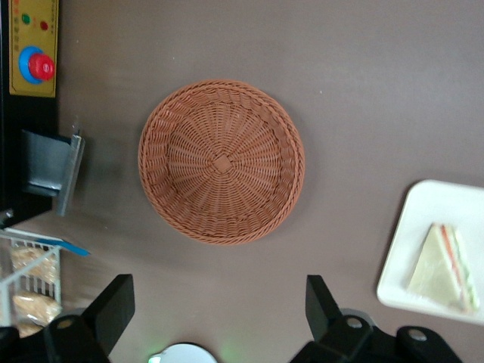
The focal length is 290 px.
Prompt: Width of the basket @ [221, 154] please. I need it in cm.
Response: about 28.9 centimeters

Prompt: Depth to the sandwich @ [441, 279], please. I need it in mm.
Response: about 573 millimeters

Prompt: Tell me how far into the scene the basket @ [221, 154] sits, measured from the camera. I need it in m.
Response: about 0.543 meters

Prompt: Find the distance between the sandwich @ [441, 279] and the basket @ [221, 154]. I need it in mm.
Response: about 494 millimeters

